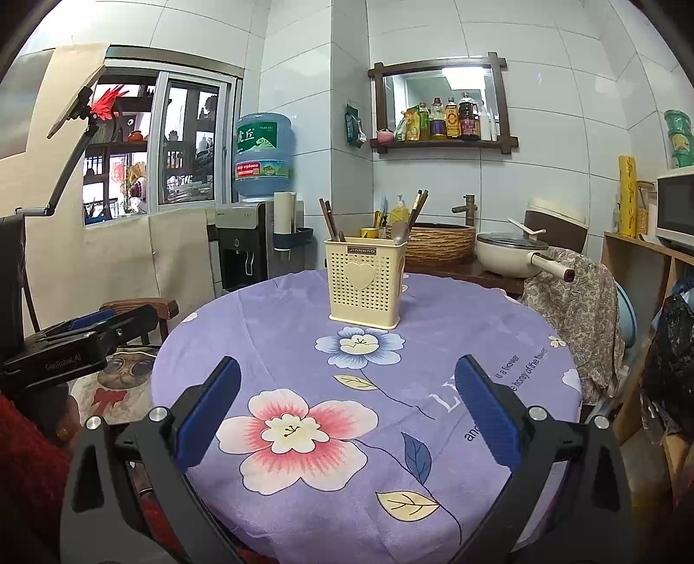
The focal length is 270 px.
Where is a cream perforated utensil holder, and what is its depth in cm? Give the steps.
Location: (365, 282)
Opposite edges: (328, 281), (401, 285)
Apparent size = sqrt((401 - 328)^2 + (285 - 281)^2) = 73 px
True size ≈ 13.7 cm
Distance = focal length * true size / apparent size = 270 * 13.7 / 73 = 50.7 cm
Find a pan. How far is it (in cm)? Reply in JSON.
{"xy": [516, 256], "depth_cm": 73.1}
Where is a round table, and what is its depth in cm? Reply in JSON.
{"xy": [269, 330], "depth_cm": 47.5}
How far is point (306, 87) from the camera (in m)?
1.05
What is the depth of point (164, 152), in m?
0.94
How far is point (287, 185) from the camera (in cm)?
118.2
